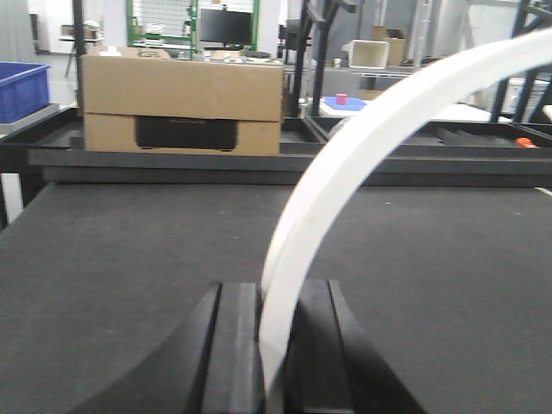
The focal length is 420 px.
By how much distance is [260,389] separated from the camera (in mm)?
77

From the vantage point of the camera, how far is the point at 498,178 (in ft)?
3.795

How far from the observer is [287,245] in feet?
0.304

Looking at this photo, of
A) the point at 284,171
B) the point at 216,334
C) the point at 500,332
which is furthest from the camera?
the point at 284,171

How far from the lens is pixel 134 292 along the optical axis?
0.628 metres

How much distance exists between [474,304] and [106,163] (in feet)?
2.631

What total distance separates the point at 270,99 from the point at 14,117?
1.039 metres

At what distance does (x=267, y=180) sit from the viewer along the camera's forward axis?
3.508ft

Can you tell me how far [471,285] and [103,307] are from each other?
0.573 metres

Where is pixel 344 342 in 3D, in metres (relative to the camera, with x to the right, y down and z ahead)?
(0.015, 0.030, 0.084)

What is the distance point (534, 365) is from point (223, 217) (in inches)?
22.35

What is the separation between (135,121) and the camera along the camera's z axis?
1001mm

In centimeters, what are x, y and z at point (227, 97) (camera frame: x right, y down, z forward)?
(-9.2, -21.8, 101.2)

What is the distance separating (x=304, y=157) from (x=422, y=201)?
0.304 metres

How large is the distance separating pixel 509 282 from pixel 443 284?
4.61 inches

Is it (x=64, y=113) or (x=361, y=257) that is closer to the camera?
(x=361, y=257)

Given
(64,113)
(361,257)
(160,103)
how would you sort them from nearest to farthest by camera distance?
(361,257) < (160,103) < (64,113)

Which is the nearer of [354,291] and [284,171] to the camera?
[354,291]

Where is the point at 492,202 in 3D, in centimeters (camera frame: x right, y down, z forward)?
(55.9, 3.4, 105.9)

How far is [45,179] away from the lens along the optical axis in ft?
3.221

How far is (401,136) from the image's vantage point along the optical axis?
0.089 metres

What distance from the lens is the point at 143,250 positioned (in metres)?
0.741

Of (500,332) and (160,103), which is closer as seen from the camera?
(500,332)
